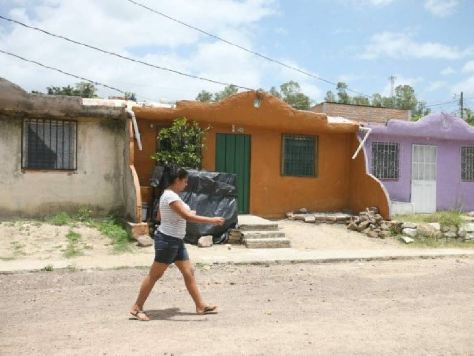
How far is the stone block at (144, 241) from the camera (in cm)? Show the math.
Edge pixels: (136, 240), (153, 240)
Physical size ≈ 34.1 cm
Size in pixels = 153 - 136 = 17 px
Focal length ≈ 450 px
Distance from the camera = focal length × physical size / size in pixels = 450 × 34.1 / 17 = 902.6 cm
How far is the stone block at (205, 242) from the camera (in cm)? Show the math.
Edge pixels: (197, 242), (213, 242)
Physical size ≈ 32.5 cm
Size in pixels = 213 - 197 = 16 px
Distance from the camera = focal length × physical size / size in pixels = 450 × 32.5 / 16 = 914.1 cm
